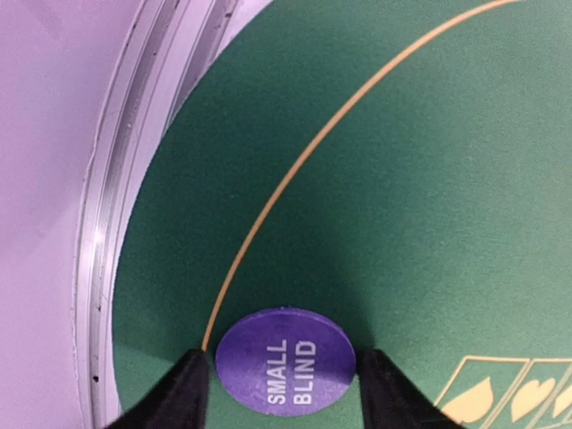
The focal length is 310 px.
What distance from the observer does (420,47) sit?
0.073m

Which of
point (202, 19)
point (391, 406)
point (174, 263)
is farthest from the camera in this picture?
point (202, 19)

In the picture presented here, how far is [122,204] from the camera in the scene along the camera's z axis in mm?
140

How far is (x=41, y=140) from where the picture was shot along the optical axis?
0.094 meters

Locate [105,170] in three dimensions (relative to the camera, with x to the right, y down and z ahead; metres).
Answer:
(-0.090, -0.020, 0.134)

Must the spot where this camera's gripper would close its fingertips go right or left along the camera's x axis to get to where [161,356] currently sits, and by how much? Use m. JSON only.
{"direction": "left", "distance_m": 0.044}

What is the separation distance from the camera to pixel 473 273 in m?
0.086

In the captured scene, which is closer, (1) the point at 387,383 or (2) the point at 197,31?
(1) the point at 387,383

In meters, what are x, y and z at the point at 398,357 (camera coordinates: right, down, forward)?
(0.040, 0.051, 0.093)

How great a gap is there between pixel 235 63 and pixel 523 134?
9.3cm

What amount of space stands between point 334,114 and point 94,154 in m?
0.121

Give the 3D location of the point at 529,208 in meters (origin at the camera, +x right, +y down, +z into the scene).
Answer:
(0.084, -0.001, 0.081)

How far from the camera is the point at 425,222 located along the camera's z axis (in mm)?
83

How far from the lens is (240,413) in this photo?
0.328 feet

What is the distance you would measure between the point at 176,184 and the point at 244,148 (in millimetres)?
22

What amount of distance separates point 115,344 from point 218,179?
0.248ft

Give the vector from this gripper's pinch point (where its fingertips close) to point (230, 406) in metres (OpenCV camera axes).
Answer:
(-0.021, 0.023, 0.006)

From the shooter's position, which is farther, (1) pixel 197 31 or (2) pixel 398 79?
(1) pixel 197 31

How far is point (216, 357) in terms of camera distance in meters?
0.090

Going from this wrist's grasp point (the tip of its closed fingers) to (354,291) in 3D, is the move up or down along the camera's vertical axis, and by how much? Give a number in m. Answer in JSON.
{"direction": "up", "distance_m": 0.027}

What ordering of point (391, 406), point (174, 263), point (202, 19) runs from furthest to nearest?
point (202, 19), point (174, 263), point (391, 406)

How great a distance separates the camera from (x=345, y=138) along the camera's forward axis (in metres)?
0.080

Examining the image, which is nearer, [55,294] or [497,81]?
[497,81]

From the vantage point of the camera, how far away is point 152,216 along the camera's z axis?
0.085 m

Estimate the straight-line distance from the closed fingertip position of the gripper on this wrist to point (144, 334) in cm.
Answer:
5.0

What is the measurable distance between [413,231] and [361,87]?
44mm
